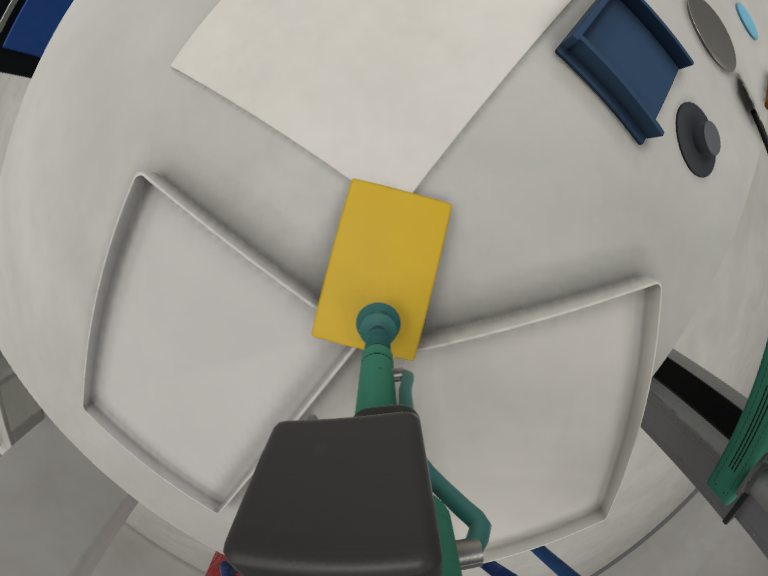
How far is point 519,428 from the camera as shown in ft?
1.078

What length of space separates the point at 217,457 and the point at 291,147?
1.301 ft

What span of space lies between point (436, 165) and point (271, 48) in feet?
0.643

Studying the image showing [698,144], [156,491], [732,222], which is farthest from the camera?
[156,491]

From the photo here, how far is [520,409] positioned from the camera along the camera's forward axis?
321 mm

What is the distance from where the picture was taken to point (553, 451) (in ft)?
1.122

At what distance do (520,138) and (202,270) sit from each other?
0.332m

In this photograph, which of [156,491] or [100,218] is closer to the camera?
[100,218]

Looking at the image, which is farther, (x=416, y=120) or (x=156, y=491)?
(x=156, y=491)

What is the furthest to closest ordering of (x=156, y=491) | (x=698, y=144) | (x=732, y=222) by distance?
(x=156, y=491) > (x=732, y=222) > (x=698, y=144)

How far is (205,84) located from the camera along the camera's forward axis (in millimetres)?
231

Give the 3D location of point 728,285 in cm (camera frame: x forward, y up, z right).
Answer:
(108.4, 1.5, 208.5)

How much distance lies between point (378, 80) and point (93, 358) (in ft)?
1.625

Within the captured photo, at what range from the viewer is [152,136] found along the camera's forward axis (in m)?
0.246

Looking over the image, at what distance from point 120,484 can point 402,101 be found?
81.7 cm

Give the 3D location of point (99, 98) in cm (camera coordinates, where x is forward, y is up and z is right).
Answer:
(22.7, 23.7, -35.5)

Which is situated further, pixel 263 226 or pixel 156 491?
pixel 156 491

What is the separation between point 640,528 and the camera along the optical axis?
1.728 meters

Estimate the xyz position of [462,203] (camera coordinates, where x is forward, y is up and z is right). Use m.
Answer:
(0.268, 0.075, 0.070)

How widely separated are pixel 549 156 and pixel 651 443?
225.7 cm

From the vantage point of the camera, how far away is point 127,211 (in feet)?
0.808

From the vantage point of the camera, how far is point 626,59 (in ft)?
0.692

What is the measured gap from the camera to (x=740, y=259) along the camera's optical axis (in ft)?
3.412
